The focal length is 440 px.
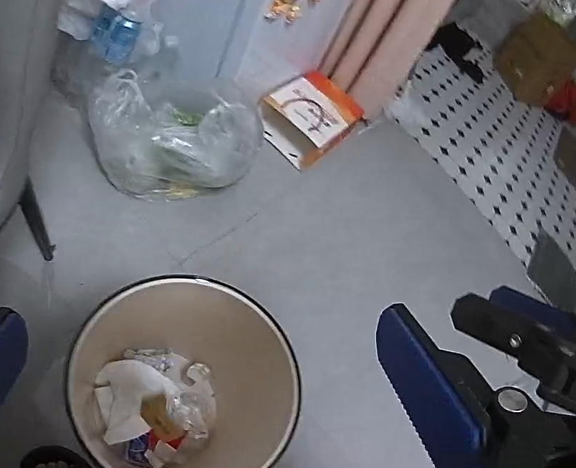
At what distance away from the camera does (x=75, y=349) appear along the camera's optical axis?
1.253 ft

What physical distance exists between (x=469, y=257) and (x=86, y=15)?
1.256 metres

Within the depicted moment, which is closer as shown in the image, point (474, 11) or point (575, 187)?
point (575, 187)

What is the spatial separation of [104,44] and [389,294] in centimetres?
90.2

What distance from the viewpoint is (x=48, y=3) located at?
28.7 centimetres

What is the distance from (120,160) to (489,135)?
1.564 m

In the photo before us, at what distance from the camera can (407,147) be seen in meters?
1.455

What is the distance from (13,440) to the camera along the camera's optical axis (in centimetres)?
61.5

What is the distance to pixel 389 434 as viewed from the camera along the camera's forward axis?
0.933 m

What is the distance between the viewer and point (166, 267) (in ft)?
2.979

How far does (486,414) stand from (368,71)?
127.8 cm

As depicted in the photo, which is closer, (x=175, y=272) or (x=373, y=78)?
(x=175, y=272)

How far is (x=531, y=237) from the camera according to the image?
151.9 cm

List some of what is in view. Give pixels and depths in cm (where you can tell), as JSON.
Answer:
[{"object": "small brown box", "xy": [155, 408], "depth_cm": 58.8}, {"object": "clear bag", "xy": [175, 137]}]

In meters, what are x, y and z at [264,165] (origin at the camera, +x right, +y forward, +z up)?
(-0.060, 1.155, 0.179)

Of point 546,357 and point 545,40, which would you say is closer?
point 546,357

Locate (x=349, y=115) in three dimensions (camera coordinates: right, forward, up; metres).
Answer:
(0.187, 1.240, 0.336)

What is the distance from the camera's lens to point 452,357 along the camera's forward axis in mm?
93
